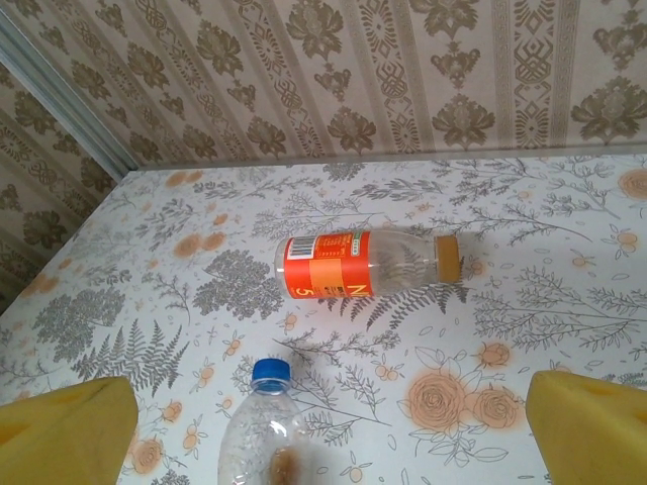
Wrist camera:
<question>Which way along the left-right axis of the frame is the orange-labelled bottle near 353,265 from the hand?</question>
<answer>Right</answer>
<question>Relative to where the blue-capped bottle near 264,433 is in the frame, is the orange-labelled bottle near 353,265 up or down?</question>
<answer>Up</answer>
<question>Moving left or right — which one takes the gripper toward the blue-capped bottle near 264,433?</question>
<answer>Left</answer>
